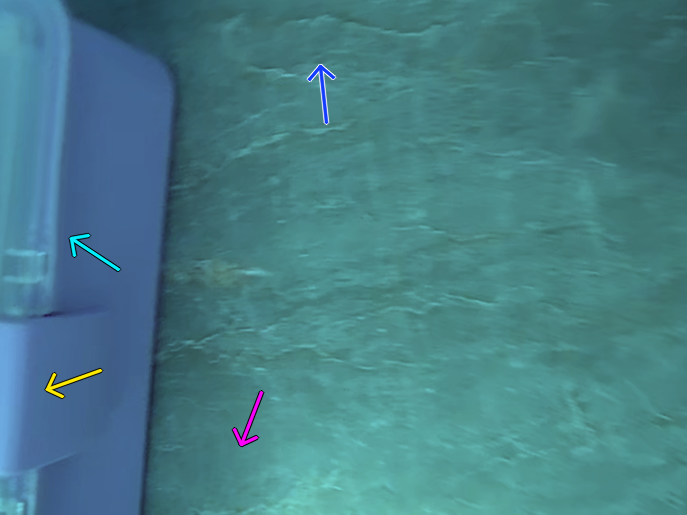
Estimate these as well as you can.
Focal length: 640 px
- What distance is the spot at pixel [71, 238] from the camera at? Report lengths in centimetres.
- 23.4 centimeters from the camera.
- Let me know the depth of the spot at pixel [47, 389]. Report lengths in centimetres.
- Close to 21.9 centimeters.
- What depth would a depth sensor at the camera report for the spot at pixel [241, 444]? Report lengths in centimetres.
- Somewhere near 27.6 centimeters.
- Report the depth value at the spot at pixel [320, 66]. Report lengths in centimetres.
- Looks like 25.9 centimeters.
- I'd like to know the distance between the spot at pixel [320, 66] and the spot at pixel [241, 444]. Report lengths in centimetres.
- I get 15.1 centimeters.
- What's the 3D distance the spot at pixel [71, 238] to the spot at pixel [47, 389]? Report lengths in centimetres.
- Somewhere around 5.0 centimeters.
